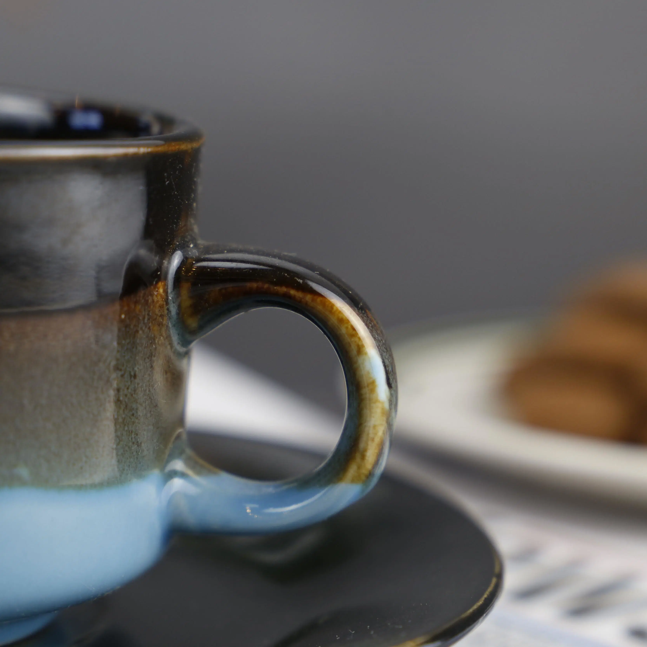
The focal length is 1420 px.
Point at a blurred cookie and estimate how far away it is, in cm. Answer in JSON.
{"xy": [571, 399], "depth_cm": 34.3}
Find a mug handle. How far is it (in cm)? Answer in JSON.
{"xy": [358, 354], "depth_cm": 19.5}
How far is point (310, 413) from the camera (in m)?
0.35
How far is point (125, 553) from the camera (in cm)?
20.1
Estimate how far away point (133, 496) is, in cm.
20.0
